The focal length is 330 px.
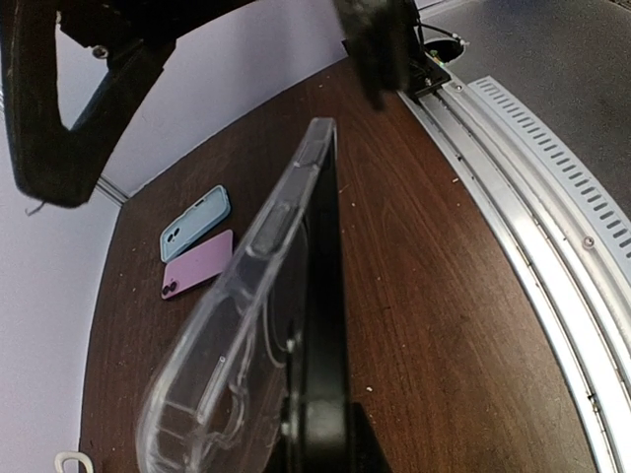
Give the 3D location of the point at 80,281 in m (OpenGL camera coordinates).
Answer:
(-0.543, -0.076, -0.601)

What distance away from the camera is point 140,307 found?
1.612 feet

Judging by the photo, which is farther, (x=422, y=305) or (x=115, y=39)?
(x=422, y=305)

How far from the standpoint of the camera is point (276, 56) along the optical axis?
61.1cm

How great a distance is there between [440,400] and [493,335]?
0.068 meters

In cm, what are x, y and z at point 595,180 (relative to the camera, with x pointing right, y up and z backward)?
(26.9, 6.6, -25.0)

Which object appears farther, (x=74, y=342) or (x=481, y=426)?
(x=74, y=342)

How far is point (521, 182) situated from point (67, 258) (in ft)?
2.726

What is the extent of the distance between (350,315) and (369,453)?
0.822 ft

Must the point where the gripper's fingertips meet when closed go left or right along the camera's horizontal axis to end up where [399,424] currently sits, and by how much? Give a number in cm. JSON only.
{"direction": "right", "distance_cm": 6.1}

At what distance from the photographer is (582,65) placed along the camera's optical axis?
0.317 meters

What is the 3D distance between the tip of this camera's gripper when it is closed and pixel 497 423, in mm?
190

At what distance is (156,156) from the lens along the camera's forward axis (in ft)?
2.466

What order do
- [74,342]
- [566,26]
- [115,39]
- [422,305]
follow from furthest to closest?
[74,342], [566,26], [422,305], [115,39]

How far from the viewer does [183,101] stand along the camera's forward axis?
0.652 m

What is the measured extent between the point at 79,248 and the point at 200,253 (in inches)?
16.55

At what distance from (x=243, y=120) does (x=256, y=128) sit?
2.95 inches

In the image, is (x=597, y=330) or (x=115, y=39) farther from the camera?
(x=597, y=330)

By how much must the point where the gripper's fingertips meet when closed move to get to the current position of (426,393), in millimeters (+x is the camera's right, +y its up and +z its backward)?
(82, -66, -151)

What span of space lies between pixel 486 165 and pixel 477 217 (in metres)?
0.069

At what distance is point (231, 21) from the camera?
1.751ft

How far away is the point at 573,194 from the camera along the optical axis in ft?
0.843

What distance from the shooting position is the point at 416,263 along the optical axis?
0.308m

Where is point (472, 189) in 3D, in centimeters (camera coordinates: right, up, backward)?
(15.4, 6.0, -31.8)

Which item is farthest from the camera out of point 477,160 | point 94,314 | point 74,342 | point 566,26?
point 94,314

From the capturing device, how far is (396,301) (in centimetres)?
29.9

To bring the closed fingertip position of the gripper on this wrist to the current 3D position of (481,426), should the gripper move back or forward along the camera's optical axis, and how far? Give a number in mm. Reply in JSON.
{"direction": "forward", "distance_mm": 117}
